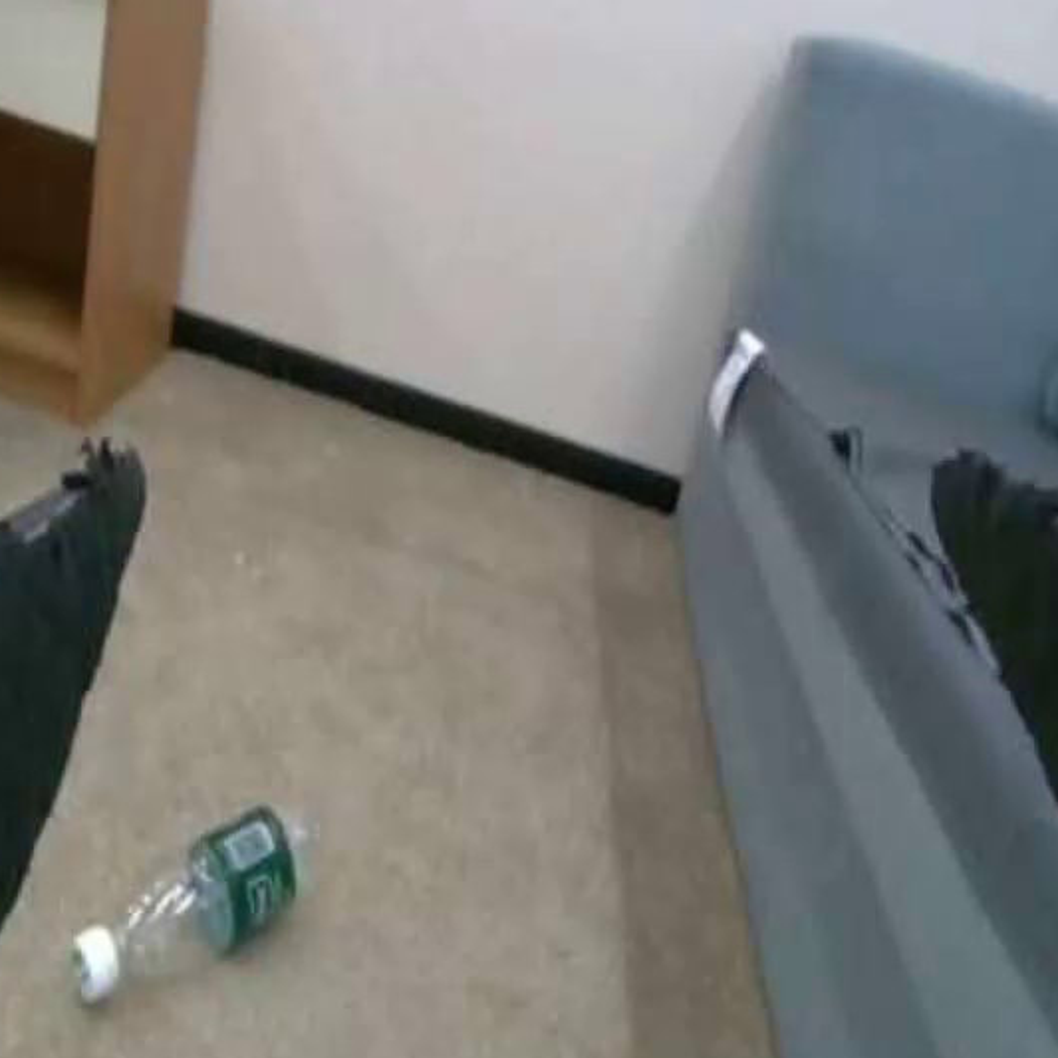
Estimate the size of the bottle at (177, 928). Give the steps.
Real span ≈ 21.4 cm
Edges: (84, 1003), (305, 825)
Apparent span = √((305 - 84)² + (1003 - 825)²) = 284 px
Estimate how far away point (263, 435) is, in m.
1.353
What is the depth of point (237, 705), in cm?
89.2
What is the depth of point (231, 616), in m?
1.002
